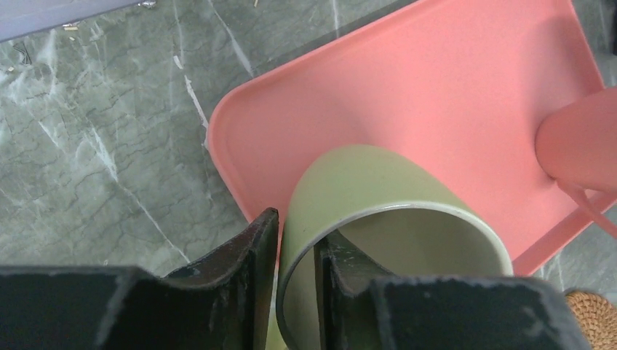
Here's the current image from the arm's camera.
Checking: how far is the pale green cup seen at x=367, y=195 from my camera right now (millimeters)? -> 107 millimeters
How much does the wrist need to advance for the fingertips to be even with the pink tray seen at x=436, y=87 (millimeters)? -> 118 millimeters
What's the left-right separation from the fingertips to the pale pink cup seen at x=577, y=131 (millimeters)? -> Right 197 millimeters
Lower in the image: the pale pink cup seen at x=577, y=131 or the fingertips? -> The fingertips
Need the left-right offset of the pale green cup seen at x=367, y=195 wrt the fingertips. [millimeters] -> Right 26 millimeters
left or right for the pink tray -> Right
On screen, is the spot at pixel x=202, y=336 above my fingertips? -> No
